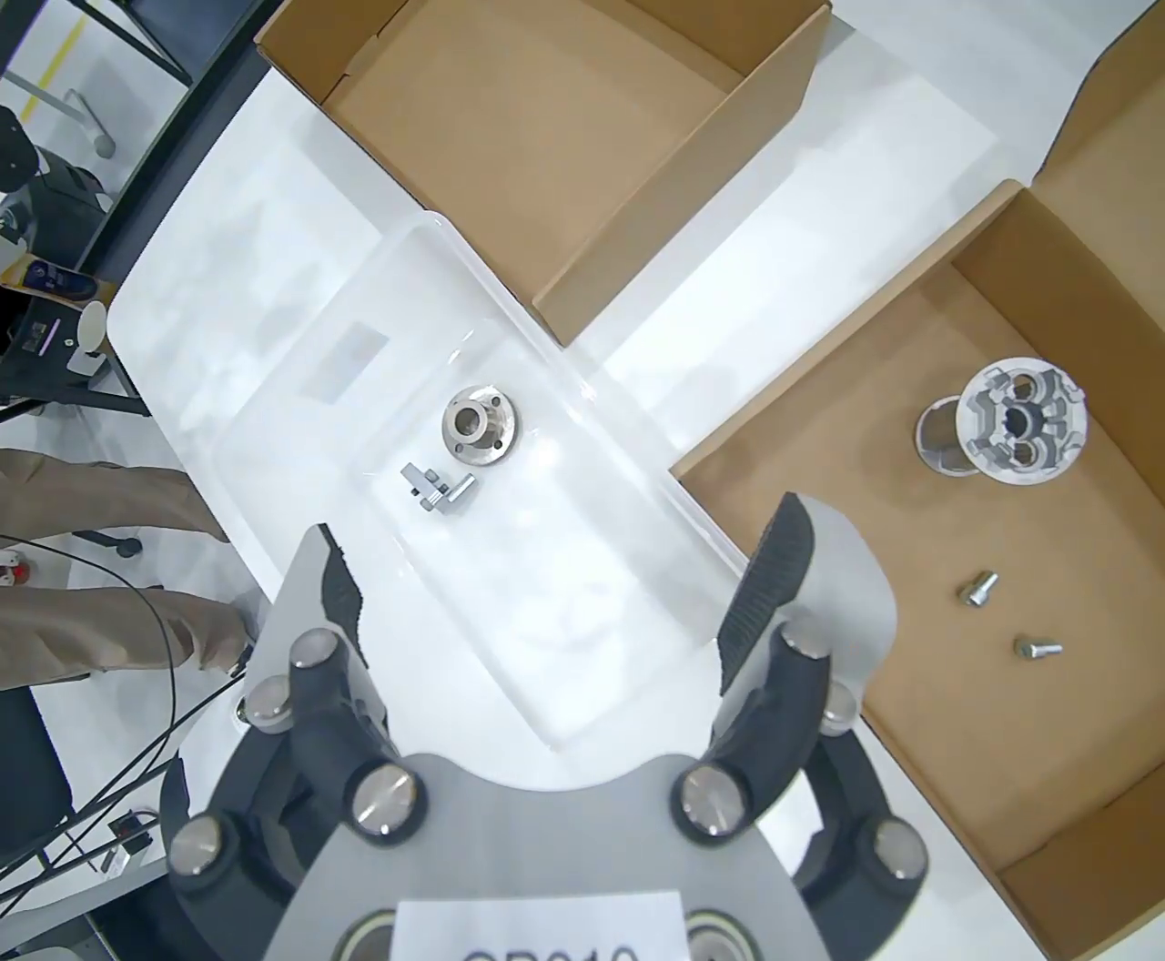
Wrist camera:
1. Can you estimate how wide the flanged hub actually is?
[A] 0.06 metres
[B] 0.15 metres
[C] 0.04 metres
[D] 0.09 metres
[A]
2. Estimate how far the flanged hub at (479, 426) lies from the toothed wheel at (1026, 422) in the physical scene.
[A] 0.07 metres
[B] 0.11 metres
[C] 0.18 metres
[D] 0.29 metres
[D]
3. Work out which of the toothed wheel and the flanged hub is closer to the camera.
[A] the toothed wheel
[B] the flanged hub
[A]
